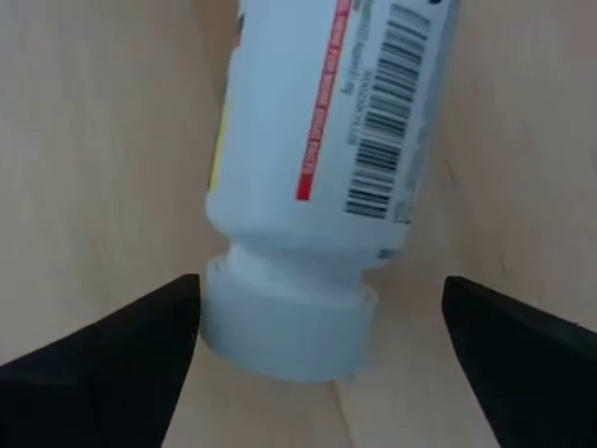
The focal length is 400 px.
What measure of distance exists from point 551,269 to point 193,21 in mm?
139

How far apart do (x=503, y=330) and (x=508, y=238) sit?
5.2 cm

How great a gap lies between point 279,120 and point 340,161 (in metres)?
0.014

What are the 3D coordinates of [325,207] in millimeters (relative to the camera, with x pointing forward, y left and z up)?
(81, -5, 3)

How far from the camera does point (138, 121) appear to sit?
0.434 ft

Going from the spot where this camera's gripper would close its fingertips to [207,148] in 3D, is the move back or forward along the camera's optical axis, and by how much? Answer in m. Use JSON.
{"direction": "forward", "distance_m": 0.022}

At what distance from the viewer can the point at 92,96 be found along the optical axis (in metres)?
0.133

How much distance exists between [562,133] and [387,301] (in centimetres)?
7.6

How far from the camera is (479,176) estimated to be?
0.127m

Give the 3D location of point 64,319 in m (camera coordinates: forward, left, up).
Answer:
(0.133, 0.079, -0.032)

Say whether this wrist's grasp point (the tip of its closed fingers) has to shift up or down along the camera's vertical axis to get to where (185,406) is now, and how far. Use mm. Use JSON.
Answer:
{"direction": "down", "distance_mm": 40}

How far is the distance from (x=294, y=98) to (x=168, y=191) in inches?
2.72

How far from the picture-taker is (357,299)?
0.092 metres

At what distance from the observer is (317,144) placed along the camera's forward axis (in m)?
0.079

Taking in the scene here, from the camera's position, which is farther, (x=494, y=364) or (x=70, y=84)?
(x=70, y=84)

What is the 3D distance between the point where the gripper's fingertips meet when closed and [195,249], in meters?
0.049

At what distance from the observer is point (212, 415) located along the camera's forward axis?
0.427ft

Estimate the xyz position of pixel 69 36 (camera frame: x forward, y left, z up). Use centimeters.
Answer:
(13.4, 7.7, 6.3)

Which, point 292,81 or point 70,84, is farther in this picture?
point 70,84

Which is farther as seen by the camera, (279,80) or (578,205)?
(578,205)

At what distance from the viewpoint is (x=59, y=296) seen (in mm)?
133

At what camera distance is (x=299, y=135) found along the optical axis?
7.9 centimetres

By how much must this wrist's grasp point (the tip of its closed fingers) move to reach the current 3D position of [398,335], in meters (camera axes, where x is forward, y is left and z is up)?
(0.018, -0.023, -0.015)

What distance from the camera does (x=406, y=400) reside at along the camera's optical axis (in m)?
0.127
